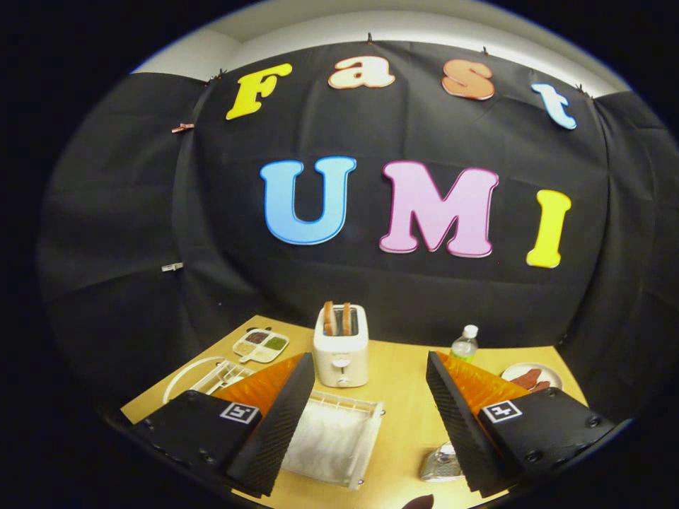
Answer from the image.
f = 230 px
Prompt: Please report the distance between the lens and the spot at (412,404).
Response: 0.402 metres

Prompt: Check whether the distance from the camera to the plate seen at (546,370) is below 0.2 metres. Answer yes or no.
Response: no

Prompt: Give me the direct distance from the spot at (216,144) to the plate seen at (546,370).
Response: 1.474 metres

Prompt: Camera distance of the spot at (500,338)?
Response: 0.658 metres

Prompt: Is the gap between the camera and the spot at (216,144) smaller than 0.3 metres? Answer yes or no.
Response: no

